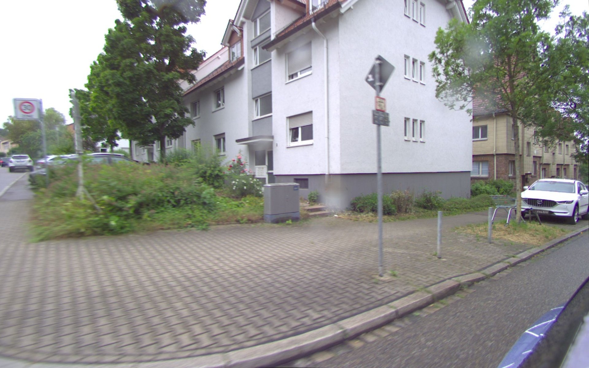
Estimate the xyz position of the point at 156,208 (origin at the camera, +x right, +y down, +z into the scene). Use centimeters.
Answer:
(-348, 69, 789)

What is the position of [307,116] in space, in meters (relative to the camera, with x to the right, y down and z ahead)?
(0.69, -2.53, 12.49)

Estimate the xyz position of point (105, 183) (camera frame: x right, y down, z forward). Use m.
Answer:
(-4.41, 0.06, 7.24)

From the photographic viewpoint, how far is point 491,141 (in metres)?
22.7

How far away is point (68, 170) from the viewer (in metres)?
9.30

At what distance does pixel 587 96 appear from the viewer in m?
17.1

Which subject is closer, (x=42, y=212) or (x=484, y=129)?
(x=42, y=212)

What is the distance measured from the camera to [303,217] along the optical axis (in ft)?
31.8

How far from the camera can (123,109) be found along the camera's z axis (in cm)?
1570

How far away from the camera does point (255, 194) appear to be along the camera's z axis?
11182 mm

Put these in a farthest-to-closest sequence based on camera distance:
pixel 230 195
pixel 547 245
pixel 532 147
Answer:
pixel 532 147 → pixel 230 195 → pixel 547 245

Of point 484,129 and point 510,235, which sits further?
point 484,129

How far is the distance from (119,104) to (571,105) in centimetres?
2615

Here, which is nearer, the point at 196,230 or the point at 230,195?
the point at 196,230

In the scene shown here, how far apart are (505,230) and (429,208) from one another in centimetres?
499

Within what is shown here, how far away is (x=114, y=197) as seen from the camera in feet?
22.4

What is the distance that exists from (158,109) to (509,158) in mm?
23883

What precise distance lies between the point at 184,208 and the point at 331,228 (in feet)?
13.2

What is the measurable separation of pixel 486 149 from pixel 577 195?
12.6 meters

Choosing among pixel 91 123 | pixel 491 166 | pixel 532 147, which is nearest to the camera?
pixel 491 166

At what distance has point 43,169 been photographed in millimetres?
10063

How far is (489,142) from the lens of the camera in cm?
2283

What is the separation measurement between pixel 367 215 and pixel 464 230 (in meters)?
2.98
